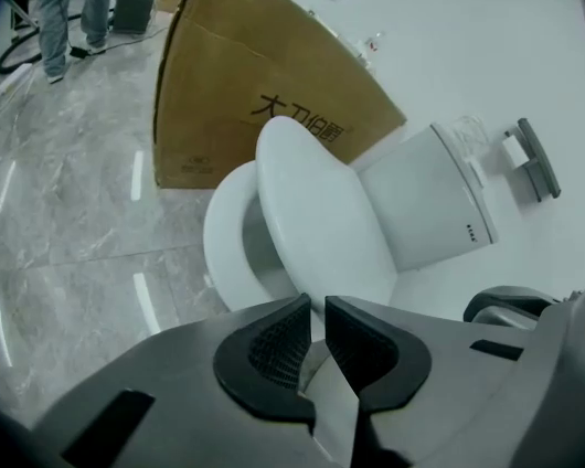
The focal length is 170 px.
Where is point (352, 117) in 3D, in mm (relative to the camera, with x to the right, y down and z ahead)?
(199, -397, 462)

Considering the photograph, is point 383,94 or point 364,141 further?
point 364,141

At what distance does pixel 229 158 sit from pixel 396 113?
0.65 meters

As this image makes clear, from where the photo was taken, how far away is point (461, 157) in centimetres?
25.6

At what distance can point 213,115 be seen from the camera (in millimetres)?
334

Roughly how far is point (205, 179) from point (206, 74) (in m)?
0.38

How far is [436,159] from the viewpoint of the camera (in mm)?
307

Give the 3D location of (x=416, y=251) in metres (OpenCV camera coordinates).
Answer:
(0.335, 0.055, 0.383)

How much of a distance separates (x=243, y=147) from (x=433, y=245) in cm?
62.1

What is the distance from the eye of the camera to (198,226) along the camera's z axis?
0.57 meters

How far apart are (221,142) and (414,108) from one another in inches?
30.77

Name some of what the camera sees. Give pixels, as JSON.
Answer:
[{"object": "seat ring", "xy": [229, 243]}]

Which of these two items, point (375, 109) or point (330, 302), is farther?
point (375, 109)

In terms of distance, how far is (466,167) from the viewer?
0.831ft

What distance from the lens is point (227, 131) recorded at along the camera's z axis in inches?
15.66

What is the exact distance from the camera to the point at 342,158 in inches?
27.25

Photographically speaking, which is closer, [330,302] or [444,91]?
[330,302]

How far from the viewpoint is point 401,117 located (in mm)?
491
